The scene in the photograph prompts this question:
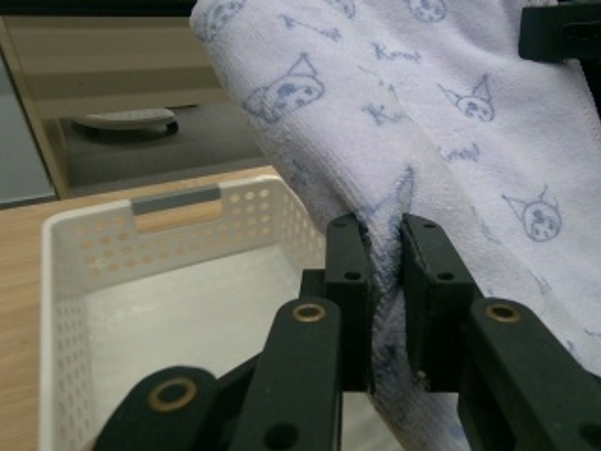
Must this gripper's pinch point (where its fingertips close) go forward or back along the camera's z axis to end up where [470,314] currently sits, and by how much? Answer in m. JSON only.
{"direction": "back", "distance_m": 0.044}

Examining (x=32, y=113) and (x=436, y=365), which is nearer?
(x=436, y=365)

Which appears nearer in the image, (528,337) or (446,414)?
(528,337)

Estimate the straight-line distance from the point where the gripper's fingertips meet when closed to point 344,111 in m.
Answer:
0.041

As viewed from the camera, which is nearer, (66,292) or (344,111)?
(344,111)

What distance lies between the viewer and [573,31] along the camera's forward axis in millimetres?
171

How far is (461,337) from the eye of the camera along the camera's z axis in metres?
0.075

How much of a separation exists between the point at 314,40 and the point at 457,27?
87 mm

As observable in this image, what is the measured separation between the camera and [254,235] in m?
0.441

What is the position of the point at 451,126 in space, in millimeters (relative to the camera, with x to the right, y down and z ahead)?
(65, -42, 169)

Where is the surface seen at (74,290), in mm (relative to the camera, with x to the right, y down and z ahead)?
(-186, 54, 355)

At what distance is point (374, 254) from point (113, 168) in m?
1.739

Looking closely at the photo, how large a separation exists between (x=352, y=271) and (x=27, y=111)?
1.452 metres

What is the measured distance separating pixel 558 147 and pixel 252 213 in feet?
0.991

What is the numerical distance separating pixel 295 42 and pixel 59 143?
5.540 ft

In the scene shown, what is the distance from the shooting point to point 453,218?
0.118 metres

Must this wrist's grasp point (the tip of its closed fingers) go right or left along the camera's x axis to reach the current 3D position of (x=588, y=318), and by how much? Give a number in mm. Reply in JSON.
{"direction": "right", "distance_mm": 90}

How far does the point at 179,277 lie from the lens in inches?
16.33

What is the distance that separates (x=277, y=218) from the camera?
0.435 m

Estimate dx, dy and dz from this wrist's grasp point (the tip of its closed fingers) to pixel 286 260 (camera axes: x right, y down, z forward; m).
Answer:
(-0.034, 0.029, 0.325)

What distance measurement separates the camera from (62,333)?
0.939ft

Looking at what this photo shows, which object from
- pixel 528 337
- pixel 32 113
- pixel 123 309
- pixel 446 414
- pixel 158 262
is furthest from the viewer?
pixel 32 113

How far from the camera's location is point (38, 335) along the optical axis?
0.358 m

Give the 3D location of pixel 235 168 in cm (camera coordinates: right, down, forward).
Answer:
(-26.3, -23.7, 171.8)

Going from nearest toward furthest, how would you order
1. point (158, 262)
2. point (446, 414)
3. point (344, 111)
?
point (446, 414)
point (344, 111)
point (158, 262)

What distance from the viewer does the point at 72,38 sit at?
1.207m
